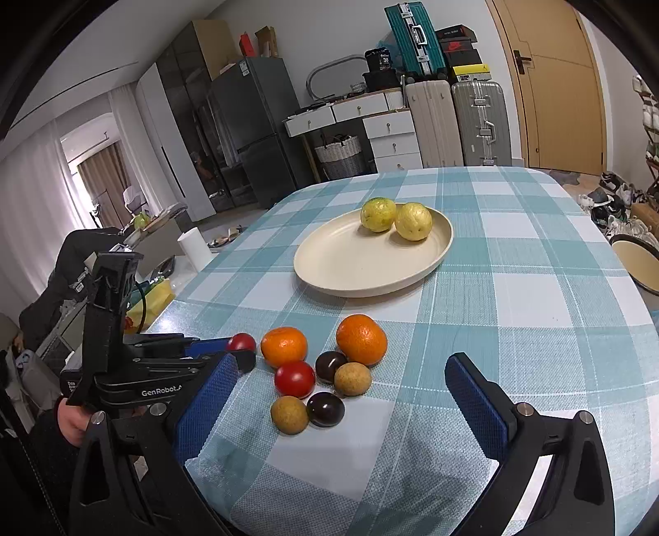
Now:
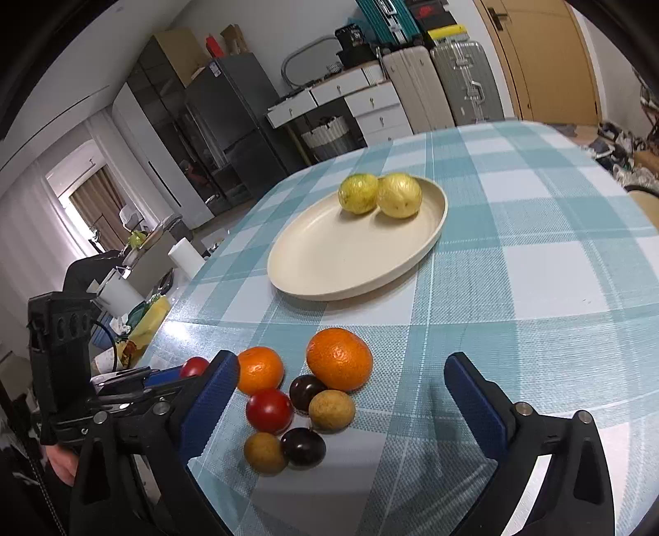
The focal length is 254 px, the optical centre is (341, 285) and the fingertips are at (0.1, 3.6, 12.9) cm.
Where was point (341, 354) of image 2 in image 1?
[368, 332]
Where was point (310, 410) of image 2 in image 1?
[337, 376]
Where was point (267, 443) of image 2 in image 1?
[295, 404]
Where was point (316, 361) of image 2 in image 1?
[346, 337]
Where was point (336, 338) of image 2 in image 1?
[364, 321]
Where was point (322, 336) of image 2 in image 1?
[352, 319]
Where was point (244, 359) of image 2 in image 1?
[275, 335]
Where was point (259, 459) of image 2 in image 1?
[288, 417]
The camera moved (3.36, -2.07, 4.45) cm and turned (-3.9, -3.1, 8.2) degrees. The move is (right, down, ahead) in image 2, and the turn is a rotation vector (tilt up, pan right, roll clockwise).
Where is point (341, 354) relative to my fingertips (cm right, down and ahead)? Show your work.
In image 1: (368, 332)
Lens distortion: small
With the camera's turn undone = (368, 332) rotated by (3.9, 3.1, -8.2) degrees = (387, 309)
Parallax in x = 387 − 341 = 46 px
Pixels from centre = 387 − 341 = 46 px
Depth = (focal length × move right − pixels from centre × move ahead) ÷ parallax = (254 × 3.36 − 46 × 4.45) ÷ 46 = (853.44 − 204.7) ÷ 46 = 648.74 ÷ 46 = 14.1 cm
Right of the camera = (x − centre x) × depth ÷ focal length = (341 − 341) × 14.1 ÷ 254 = 0.0 cm
Down from the camera = (y − centre y) × depth ÷ focal length = (354 − 285) × 14.1 ÷ 254 = 3.8 cm
Offset = (right, down, depth) − fingertips = (0.0, 3.8, 14.1) − (0.1, 3.6, 12.9) = (-0.1, 0.2, 1.2) cm
If I closed now, would that point be between the fingertips? maybe
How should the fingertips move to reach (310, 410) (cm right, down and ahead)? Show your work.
In image 1: (337, 376)
Lens distortion: too large to triangulate
Depth by eye ≈ 13.8 cm
Right of the camera ≈ -1.8 cm
Down from the camera ≈ 7.5 cm
Offset = (right, down, depth) − fingertips = (-1.8, 7.5, 13.8) − (0.1, 3.6, 12.9) = (-1.9, 3.9, 0.9) cm
If I closed now, would that point be between the fingertips? no
